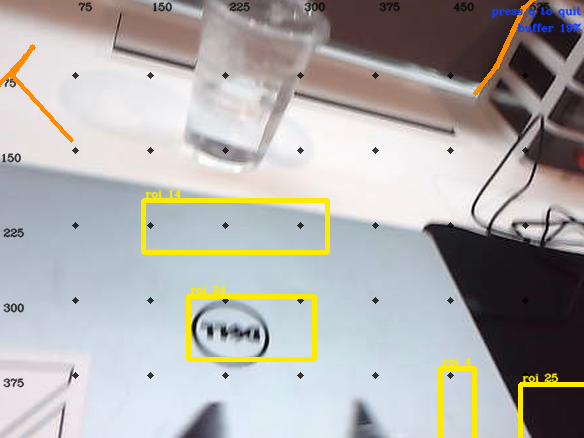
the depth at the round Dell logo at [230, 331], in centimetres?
About 31.3 cm
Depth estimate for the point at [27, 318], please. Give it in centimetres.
About 28.3 cm
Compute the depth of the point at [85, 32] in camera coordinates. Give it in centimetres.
About 56.2 cm
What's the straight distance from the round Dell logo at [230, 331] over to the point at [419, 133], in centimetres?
About 39.5 cm
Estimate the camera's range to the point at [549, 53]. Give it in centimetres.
About 64.8 cm
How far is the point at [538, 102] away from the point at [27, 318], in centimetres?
About 57.0 cm
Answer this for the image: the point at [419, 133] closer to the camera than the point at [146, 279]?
No
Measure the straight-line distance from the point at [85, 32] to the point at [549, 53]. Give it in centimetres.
About 48.7 cm
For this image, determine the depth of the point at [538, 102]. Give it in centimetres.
About 65.3 cm
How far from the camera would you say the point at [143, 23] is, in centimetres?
About 62.0 cm
